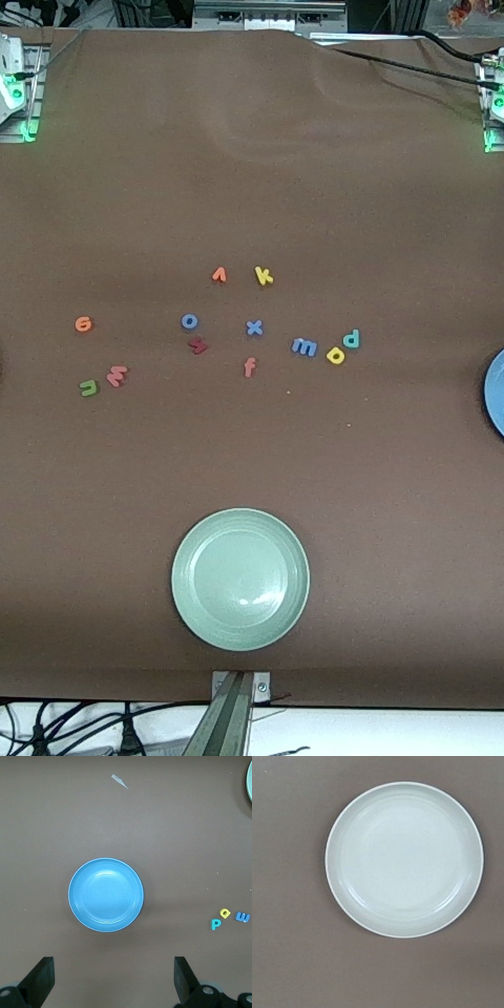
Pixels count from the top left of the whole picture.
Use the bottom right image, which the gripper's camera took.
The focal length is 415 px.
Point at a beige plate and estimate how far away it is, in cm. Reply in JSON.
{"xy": [405, 858], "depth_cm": 53.8}
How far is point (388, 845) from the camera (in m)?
0.534
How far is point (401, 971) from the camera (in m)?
0.575
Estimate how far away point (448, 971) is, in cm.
57.4
